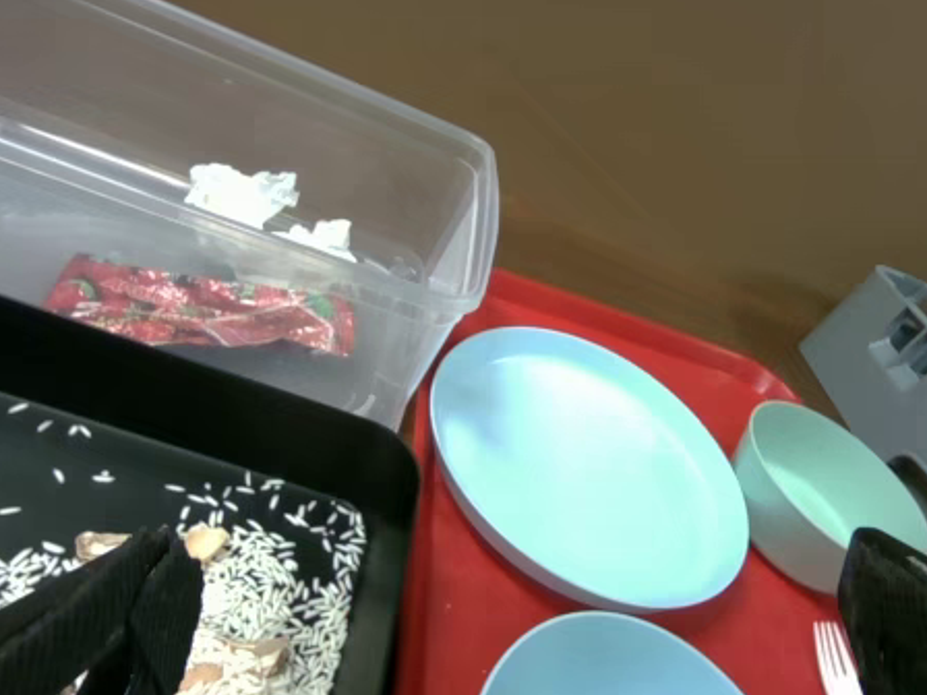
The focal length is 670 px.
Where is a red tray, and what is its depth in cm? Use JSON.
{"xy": [474, 602], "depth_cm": 27.7}
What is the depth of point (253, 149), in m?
0.393
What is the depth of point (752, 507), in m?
0.365
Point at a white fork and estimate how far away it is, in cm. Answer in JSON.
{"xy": [830, 642], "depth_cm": 33.2}
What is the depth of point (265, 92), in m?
0.375
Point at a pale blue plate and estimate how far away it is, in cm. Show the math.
Pixel: (590, 478)
Opposite edges: (459, 346), (709, 596)
Size in pixels = sqrt((709 - 459)**2 + (596 - 346)**2) = 354 px
Real size ~ 18.0 cm
Distance = focal length * real size / size in pixels = 670 * 18.0 / 354 = 34.1 cm
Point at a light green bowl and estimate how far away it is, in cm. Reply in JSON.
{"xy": [820, 489], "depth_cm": 43.2}
